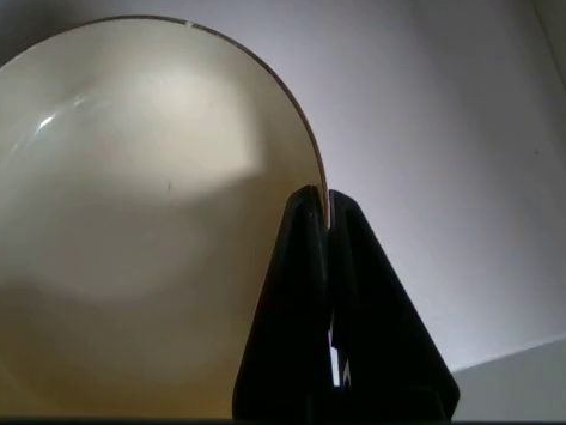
Of the surface at x=541, y=182 and the surface at x=126, y=260, the one farther from the camera is the surface at x=541, y=182.
Between the surface at x=481, y=120 and the surface at x=131, y=99, the one closer to the camera is the surface at x=131, y=99.
In camera coordinates, the surface at x=133, y=169 has a depth of 164mm.
The estimated distance from the surface at x=131, y=99 to the surface at x=481, y=120 is 169mm.
From the lens, the surface at x=140, y=211 is about 164mm away.
In camera coordinates, the surface at x=284, y=117 has a depth of 142mm.
